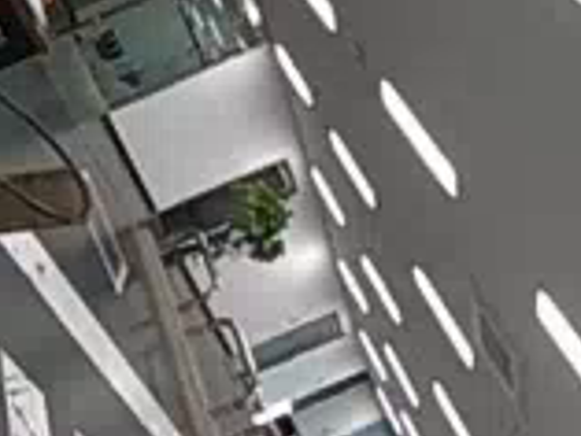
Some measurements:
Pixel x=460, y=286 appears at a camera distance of 667 cm.
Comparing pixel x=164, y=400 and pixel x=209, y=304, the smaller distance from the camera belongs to pixel x=164, y=400.
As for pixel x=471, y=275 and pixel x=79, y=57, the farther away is pixel x=79, y=57.
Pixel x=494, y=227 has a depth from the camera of 544 cm.
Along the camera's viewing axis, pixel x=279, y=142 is 926 cm out.
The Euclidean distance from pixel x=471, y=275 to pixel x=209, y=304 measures 380 cm.
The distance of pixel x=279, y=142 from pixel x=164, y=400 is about 364 cm.
